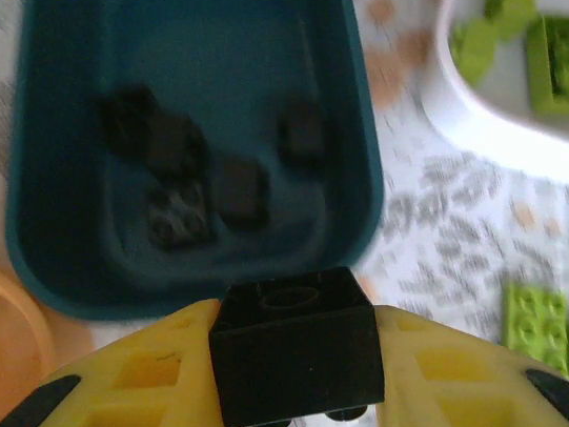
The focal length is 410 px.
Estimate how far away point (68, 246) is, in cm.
19.9
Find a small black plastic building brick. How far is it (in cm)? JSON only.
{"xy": [293, 325], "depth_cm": 7.1}
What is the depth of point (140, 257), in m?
0.228
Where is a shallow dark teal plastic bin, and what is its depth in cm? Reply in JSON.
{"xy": [114, 288], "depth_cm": 20.6}
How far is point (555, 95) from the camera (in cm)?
24.7
